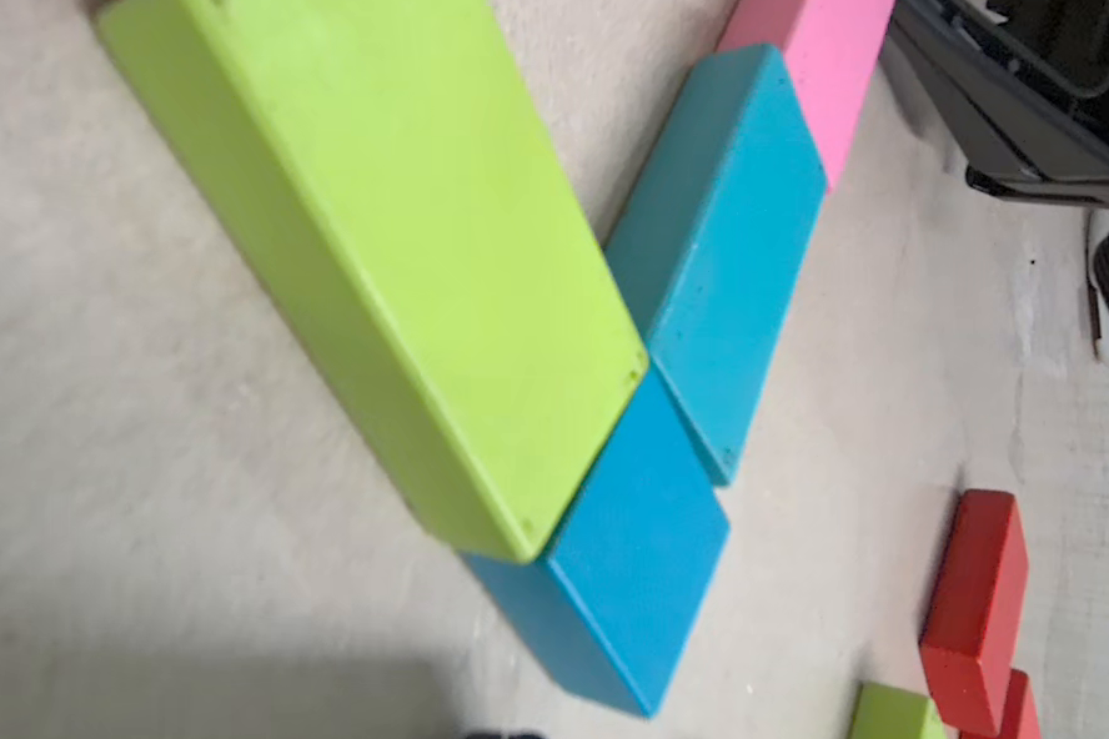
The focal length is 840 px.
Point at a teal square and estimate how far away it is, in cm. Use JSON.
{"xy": [630, 577], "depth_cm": 9.3}
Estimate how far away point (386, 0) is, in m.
0.069
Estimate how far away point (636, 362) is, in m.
0.094
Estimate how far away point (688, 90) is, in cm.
12.8
